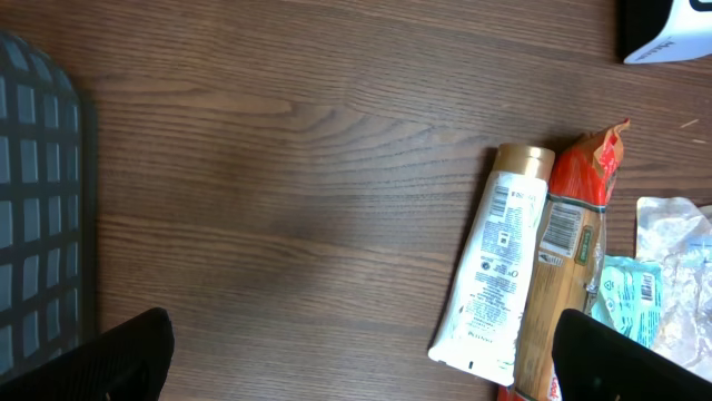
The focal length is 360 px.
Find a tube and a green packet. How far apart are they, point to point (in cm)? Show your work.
Tube: pixel (478, 332), depth ~ 32.3 cm
Green packet: pixel (626, 307), depth ~ 33.3 cm
Offset in the image plane ~ 14.3 cm
Depth offset = 33.3 - 32.3 = 1.0 cm
Straight-line distance = sqrt(offset in the image plane**2 + depth offset**2) = sqrt(14.3**2 + 1.0**2) = 14.3 cm
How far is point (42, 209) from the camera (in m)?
0.23
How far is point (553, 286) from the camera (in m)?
0.30
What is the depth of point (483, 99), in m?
0.34
